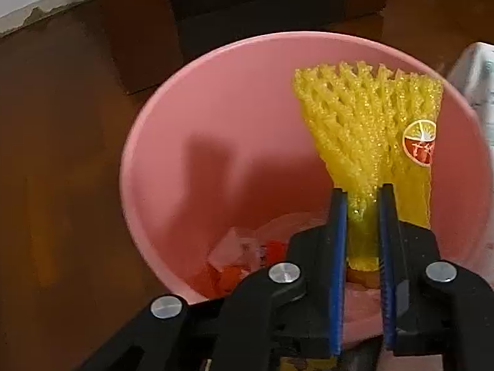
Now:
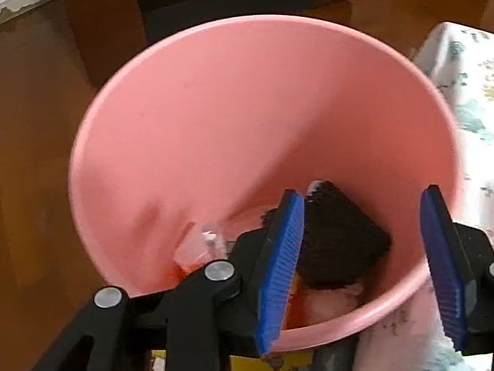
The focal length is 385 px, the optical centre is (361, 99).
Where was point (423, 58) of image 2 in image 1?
[456, 76]
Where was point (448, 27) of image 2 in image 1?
[480, 47]
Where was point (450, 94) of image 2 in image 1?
[481, 112]
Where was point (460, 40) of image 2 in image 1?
[491, 60]
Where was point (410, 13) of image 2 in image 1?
[440, 28]
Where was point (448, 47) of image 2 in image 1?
[481, 66]
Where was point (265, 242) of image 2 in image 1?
[324, 242]
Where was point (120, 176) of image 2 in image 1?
[164, 179]
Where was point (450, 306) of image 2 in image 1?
on the gripper
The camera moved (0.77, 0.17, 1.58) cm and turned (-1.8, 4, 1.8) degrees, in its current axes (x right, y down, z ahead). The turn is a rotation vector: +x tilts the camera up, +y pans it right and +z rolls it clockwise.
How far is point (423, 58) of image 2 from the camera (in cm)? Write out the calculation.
In image 1: (456, 76)
Lens distortion: small
Corrected for the turn = (456, 76) rotated by (1.8, -4, -1.8) degrees = (427, 62)
Parallax in x = 427 - 423 = 4 px, too small to triangulate
Estimated depth: about 37.4 cm
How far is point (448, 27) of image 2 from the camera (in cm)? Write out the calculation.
In image 1: (480, 47)
Lens distortion: small
Corrected for the turn = (480, 47) rotated by (1.8, -4, -1.8) degrees = (450, 32)
Parallax in y = 32 - 27 = 5 px, too small to triangulate
Estimated depth: about 35.2 cm
